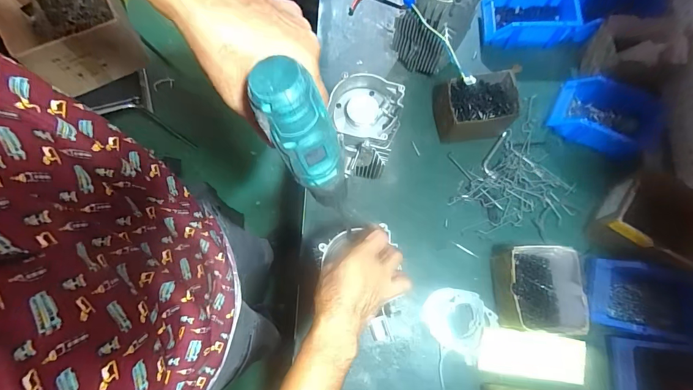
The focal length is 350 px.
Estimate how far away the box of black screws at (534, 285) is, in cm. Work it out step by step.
Opposite edges: (492, 291), (585, 291)
Actual size ≈ 16.6 cm
Size in pixels = 585 - 492 = 93 px
Distance from the camera = focal length × actual size / size in pixels = 350 × 16.6 / 93 = 62.5 cm
